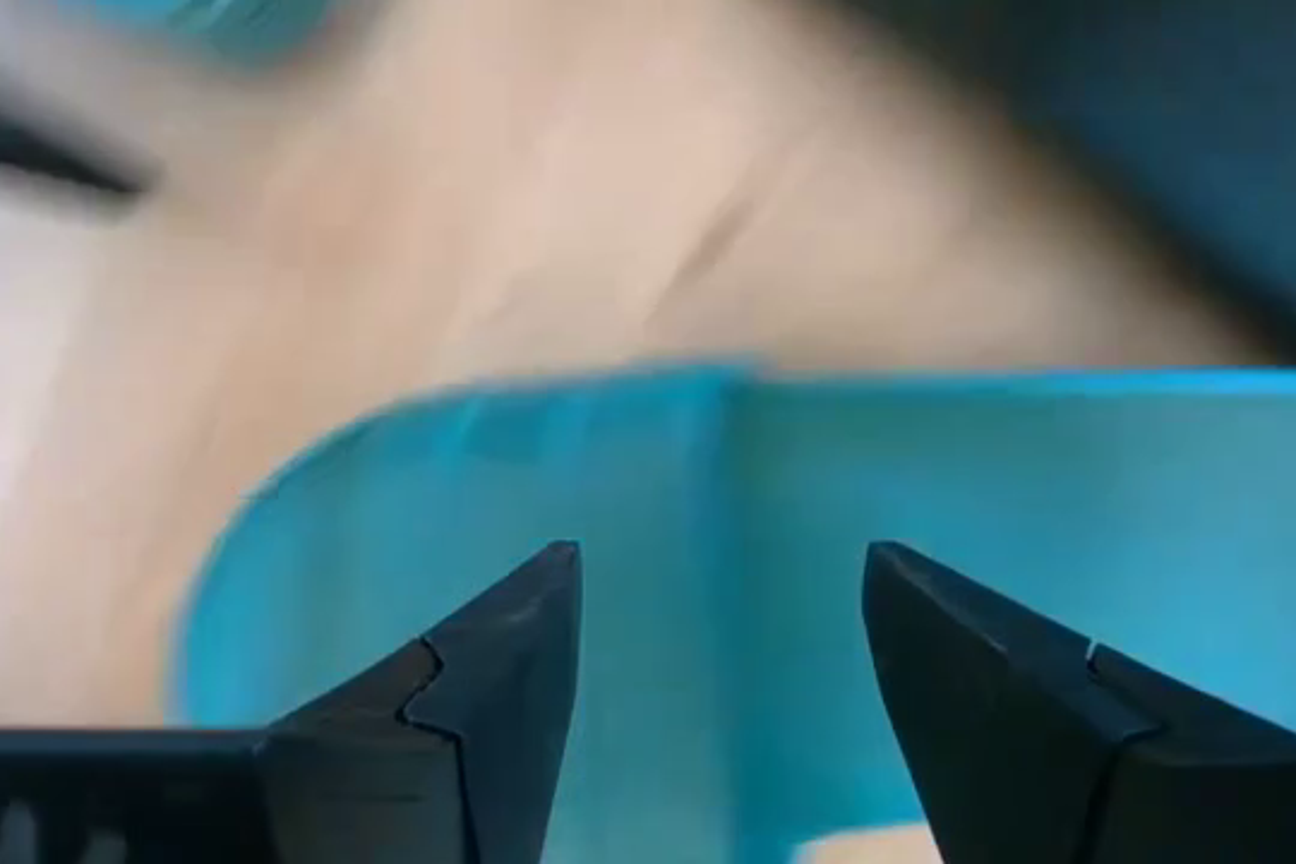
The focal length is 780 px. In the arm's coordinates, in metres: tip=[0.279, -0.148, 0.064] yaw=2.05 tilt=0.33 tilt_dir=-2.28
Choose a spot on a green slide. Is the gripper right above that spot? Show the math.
Green slide: at (819, 481)
Spot straight below the gripper: (713, 514)
Offset right in the image ~ 0.022 m
Offset up in the image ~ 0.008 m
Image right, in the arm's axes = (cos(yaw), sin(yaw)) = (cos(2.05), sin(2.05)) = (-0.461, 0.887)
Image up, in the arm's axes = (-sin(yaw), cos(yaw)) = (-0.887, -0.461)
Move = offset right * image right + offset up * image up = 0.022 * (-0.461, 0.887) + 0.008 * (-0.887, -0.461) = (-0.017, 0.016) m
New position = tip + move = (0.279, -0.148) + (-0.017, 0.016) = (0.262, -0.132) m
Length of the move = sqrt((-0.017)**2 + 0.016**2) = 0.023 m
Lined up (within 0.02 m)? 0.023 >= 0.02, so no
